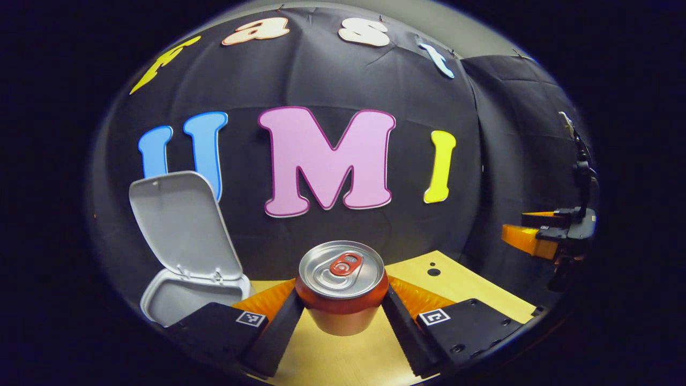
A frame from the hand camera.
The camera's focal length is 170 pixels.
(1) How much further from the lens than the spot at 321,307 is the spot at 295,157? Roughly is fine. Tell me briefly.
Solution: Looks like 30cm.
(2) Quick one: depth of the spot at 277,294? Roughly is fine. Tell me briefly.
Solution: Maybe 10cm.
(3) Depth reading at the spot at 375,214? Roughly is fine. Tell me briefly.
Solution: 53cm or so.
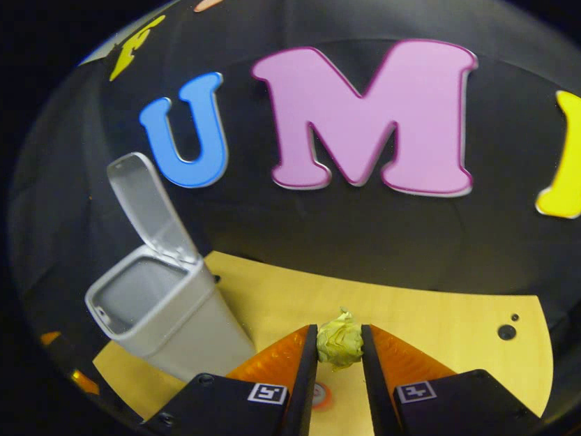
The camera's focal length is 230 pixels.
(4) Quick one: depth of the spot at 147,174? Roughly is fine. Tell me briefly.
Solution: Maybe 24cm.
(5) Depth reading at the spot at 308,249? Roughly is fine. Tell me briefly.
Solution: 56cm or so.
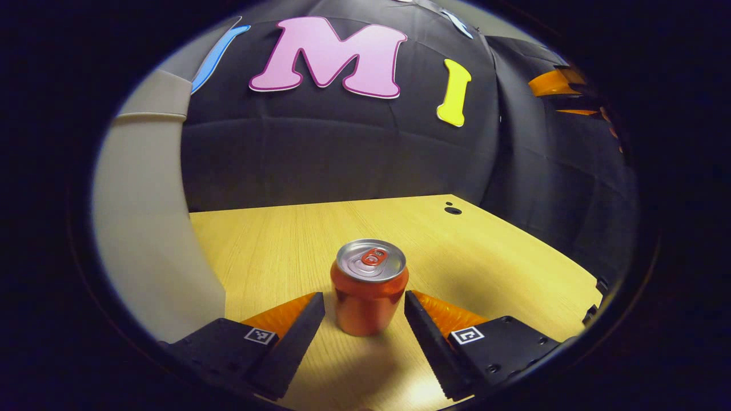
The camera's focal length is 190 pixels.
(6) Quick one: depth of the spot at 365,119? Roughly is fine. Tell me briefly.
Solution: Maybe 40cm.
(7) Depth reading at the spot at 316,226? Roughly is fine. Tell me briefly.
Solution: 40cm or so.
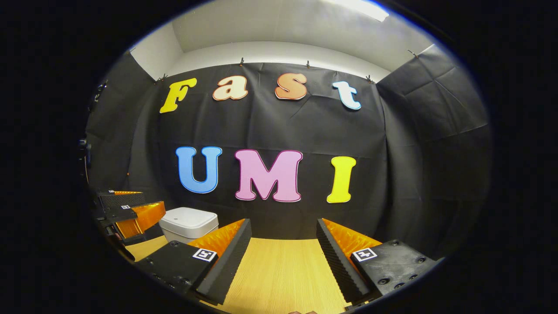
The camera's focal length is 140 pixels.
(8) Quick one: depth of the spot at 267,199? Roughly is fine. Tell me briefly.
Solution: Maybe 74cm.
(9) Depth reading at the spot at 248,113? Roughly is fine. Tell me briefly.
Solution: 73cm or so.
